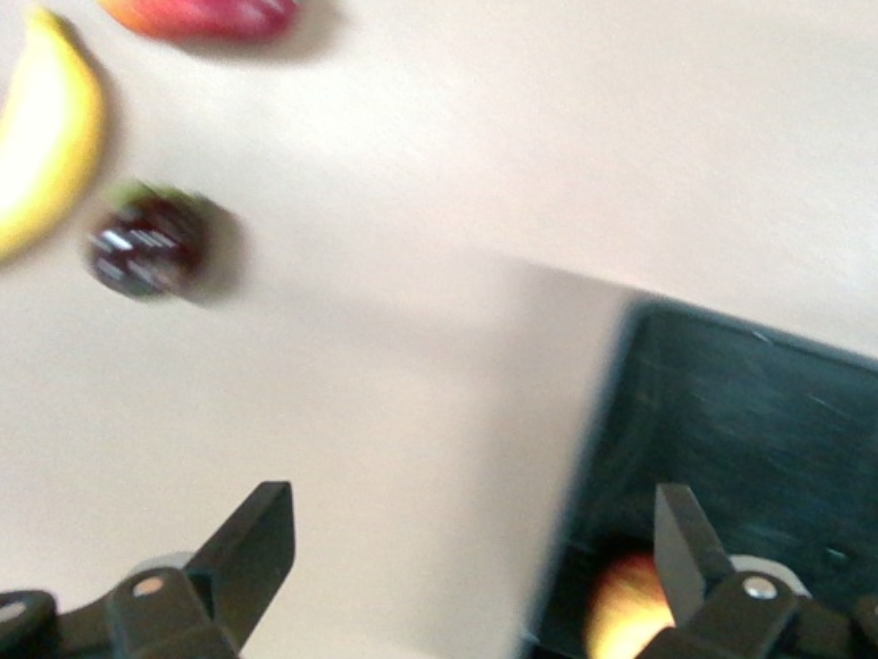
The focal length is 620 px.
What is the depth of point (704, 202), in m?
0.322
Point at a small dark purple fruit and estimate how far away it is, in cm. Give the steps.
Position in the image: (150, 245)
Opposite edges: (141, 296), (157, 188)
Span in pixels = sqrt((157 - 141)**2 + (296 - 188)**2) = 109 px
Real span ~ 6.0 cm
Depth = focal length * real span / span in pixels = 620 * 6.0 / 109 = 34.1 cm
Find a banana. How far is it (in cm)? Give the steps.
Position in the image: (54, 111)
Opposite edges: (53, 15), (53, 227)
Span in pixels = 227 - 15 = 212 px
Real span ~ 12.5 cm
Depth = focal length * real span / span in pixels = 620 * 12.5 / 212 = 36.6 cm
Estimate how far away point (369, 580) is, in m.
0.377
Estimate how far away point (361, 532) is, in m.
0.374
